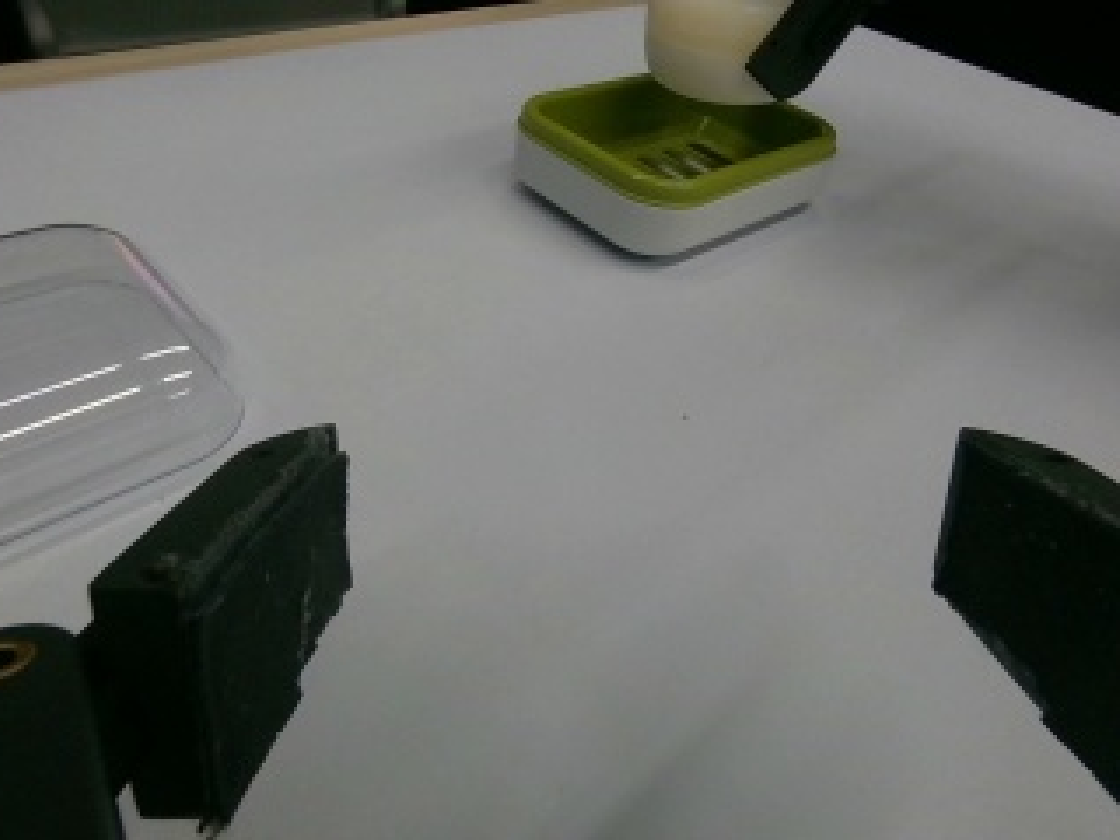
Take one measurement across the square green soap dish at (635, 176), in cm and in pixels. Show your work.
Real span: about 13.3 cm
Opposite edges: (519, 143), (811, 196)
Span in pixels = sqrt((811 - 519)^2 + (196 - 143)^2) = 297 px
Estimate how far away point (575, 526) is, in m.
0.206
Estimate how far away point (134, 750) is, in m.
0.064
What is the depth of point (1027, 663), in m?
0.084
